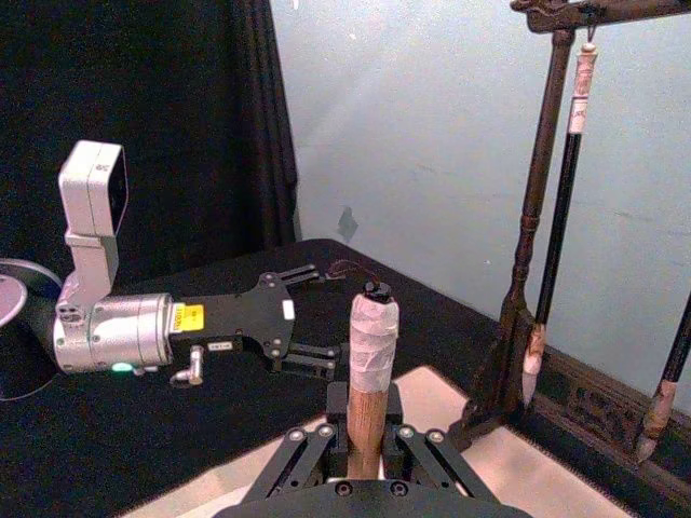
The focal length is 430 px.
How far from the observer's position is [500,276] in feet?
1.805

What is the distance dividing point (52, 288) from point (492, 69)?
49.1 cm

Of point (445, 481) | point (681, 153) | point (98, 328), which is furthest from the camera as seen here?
point (681, 153)

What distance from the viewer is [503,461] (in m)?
0.361

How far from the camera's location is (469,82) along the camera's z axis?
1.677 ft

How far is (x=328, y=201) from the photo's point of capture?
0.866 metres

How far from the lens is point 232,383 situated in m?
0.471

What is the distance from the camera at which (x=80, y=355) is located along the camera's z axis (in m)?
0.306

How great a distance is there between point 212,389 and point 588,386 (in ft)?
1.183

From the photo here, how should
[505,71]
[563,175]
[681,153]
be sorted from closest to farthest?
1. [563,175]
2. [681,153]
3. [505,71]

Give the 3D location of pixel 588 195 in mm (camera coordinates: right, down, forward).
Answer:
(250, -65, 428)

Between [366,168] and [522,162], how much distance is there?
30.1cm

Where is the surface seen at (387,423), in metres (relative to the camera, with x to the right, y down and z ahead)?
(0.014, 0.054, 0.139)

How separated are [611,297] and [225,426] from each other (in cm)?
41.2

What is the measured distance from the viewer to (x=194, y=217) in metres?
0.908

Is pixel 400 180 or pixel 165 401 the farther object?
pixel 400 180

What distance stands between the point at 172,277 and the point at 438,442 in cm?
70.8

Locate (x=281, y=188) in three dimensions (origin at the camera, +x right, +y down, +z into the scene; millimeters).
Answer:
(-138, -159, 952)

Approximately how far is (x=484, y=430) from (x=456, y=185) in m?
0.319

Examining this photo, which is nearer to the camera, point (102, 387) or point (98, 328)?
point (98, 328)

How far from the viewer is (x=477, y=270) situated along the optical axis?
1.901 ft

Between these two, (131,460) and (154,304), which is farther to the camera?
(131,460)

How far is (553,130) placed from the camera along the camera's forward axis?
0.923ft
